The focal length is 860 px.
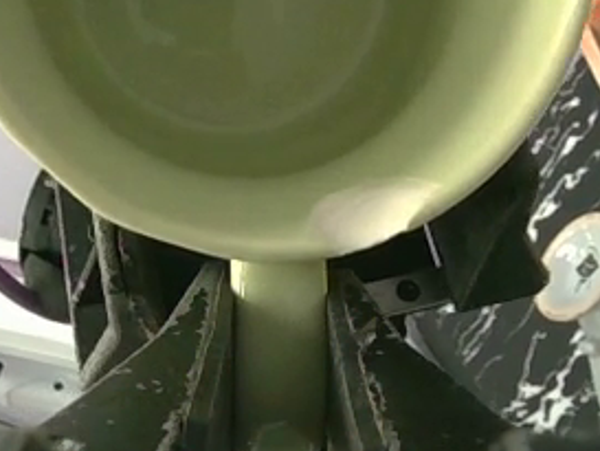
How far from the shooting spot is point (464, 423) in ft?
0.269

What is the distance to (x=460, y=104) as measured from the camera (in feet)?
0.400

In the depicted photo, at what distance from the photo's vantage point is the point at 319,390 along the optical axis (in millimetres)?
123

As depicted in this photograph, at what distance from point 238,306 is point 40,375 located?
41.3 centimetres

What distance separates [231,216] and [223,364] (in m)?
0.022

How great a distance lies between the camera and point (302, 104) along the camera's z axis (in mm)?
142

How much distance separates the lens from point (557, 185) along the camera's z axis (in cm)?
71.1

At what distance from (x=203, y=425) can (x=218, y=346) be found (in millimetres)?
25

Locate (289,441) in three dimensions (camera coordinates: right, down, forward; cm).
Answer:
(-0.2, 3.0, 12.3)

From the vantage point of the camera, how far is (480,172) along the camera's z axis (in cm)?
11.1

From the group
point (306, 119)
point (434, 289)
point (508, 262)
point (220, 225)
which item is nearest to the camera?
point (220, 225)

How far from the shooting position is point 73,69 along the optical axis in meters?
0.129

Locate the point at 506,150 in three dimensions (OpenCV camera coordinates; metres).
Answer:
(0.026, -0.010, 0.110)

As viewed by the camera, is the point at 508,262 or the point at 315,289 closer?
the point at 315,289

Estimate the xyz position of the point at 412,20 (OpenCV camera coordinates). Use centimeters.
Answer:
(1.8, -3.3, 13.9)

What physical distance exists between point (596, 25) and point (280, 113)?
547 millimetres

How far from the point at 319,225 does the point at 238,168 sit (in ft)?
0.073

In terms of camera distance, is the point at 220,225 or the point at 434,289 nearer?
the point at 220,225

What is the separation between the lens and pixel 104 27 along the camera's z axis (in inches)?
5.39

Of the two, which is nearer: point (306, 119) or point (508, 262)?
point (306, 119)

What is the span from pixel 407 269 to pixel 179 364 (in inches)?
5.44

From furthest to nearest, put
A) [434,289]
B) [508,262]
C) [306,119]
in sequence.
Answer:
[434,289]
[508,262]
[306,119]

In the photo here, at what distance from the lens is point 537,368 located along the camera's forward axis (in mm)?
625
